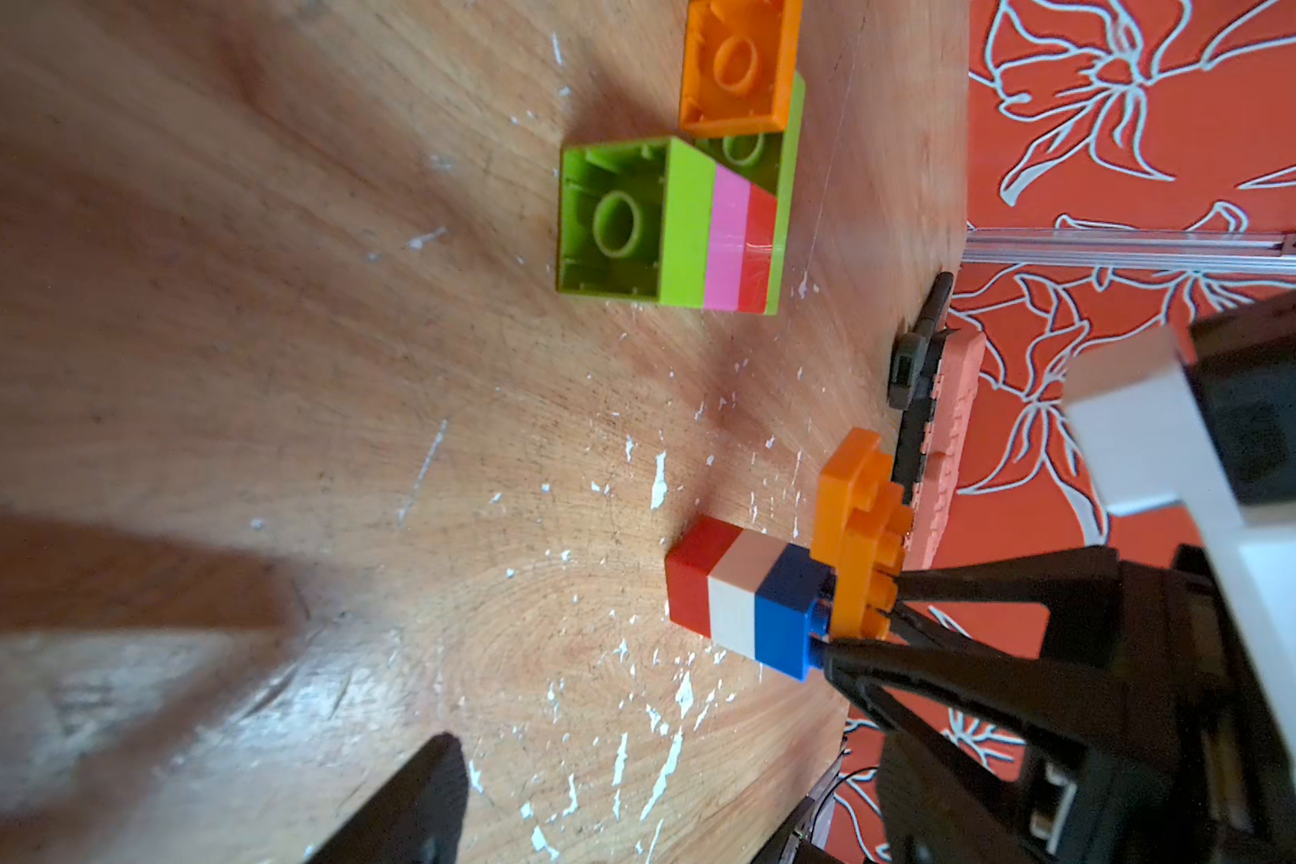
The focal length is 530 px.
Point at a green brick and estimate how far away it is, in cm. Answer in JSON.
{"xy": [636, 189], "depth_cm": 12.0}
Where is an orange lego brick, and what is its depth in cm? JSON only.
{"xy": [741, 34], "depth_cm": 14.8}
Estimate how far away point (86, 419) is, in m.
0.070
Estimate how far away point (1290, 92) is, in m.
0.505
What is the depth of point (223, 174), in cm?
7.6
